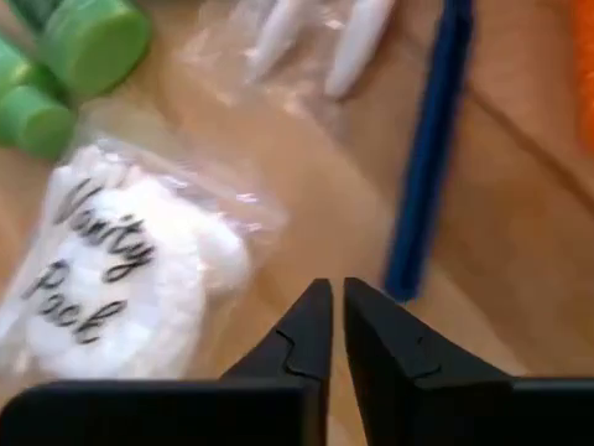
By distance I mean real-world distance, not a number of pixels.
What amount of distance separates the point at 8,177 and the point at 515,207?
202mm

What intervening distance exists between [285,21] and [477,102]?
0.067m

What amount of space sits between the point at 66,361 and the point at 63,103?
0.100 m

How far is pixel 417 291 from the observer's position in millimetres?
119

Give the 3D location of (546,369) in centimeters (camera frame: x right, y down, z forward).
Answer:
(6.8, 4.0, 10.7)

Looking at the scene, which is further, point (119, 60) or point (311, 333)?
point (119, 60)

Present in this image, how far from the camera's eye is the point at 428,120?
12.1 cm

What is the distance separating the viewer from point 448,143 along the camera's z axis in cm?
11.9

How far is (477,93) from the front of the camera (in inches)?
4.70

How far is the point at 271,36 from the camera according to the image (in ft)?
0.444

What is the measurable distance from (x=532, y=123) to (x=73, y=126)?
0.164m

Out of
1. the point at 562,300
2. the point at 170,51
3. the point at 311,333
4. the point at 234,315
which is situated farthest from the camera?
the point at 170,51

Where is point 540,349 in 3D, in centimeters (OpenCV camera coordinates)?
(6.7, 3.5, 10.8)

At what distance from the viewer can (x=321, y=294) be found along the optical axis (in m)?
0.093

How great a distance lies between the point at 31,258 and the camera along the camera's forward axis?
0.468 ft

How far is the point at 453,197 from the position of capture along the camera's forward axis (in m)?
0.119

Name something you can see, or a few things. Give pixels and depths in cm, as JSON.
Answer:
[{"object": "dark razor", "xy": [426, 148], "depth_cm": 12.0}]
